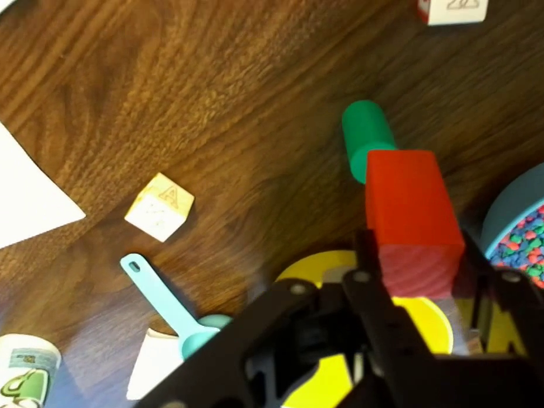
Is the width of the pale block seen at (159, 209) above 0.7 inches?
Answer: yep
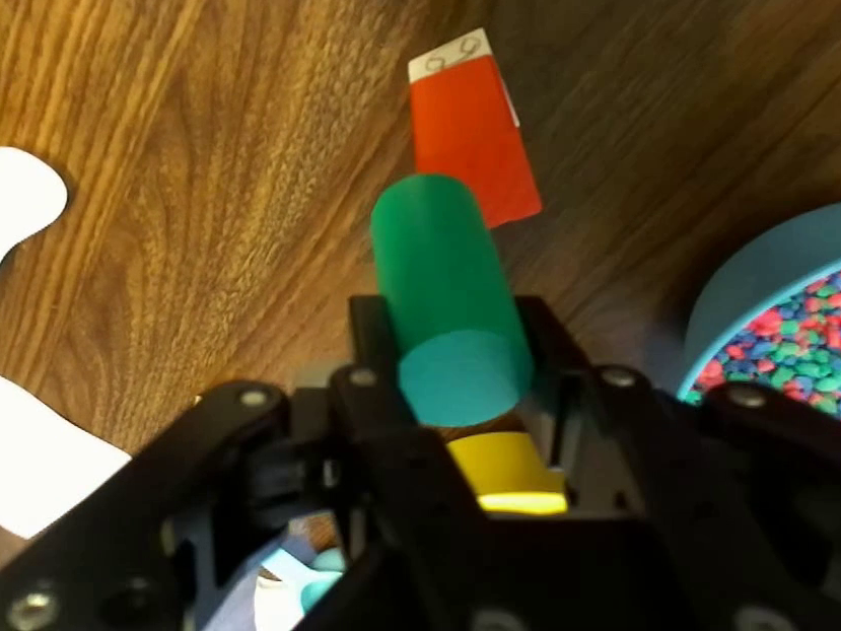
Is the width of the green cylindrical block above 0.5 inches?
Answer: yep
